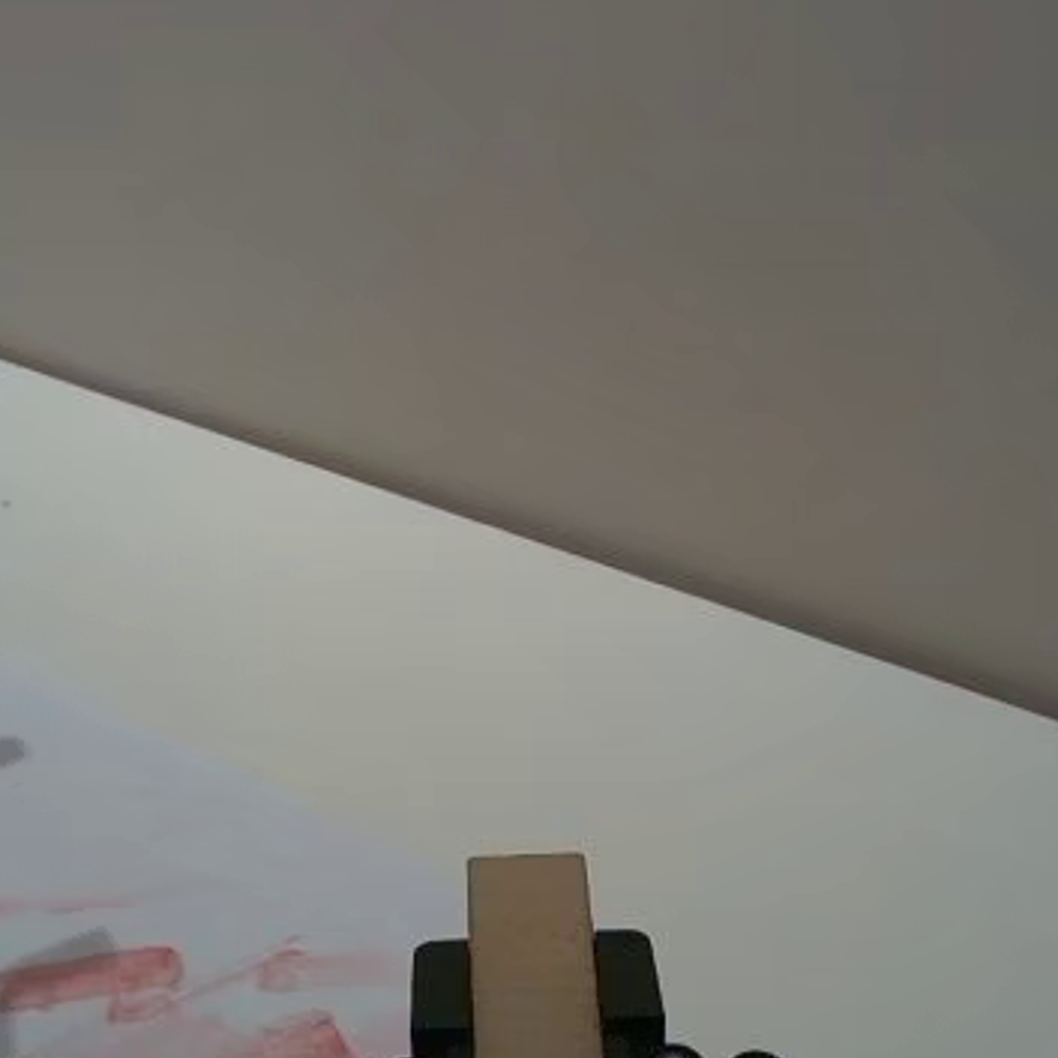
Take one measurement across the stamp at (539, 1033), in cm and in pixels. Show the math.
True size ≈ 1.6 cm
Opposite edges: (475, 1037), (601, 1030)
Size in pixels = √((601 - 475)² + (1037 - 1030)²) = 126 px
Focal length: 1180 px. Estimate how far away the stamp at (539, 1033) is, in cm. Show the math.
Distance = focal length × true size / size in pixels = 1180 × 1.6 / 126 = 15.0 cm
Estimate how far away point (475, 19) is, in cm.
34.0
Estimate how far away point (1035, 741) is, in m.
0.349
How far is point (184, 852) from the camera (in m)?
0.316
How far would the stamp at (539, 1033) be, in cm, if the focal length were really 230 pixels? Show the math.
Distance = focal length × true size / size in pixels = 230 × 1.6 / 126 = 2.9 cm
